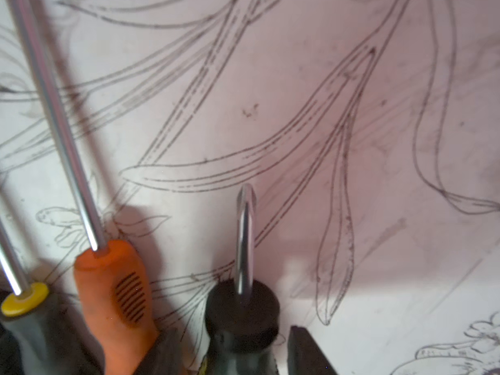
[request] Q: fingertip offset to the stubby screwdriver located at [240, 372] in gripper frame? In mm, please.
[reply] You'd move 2 millimeters to the right, 1 millimeter down and 8 millimeters back.
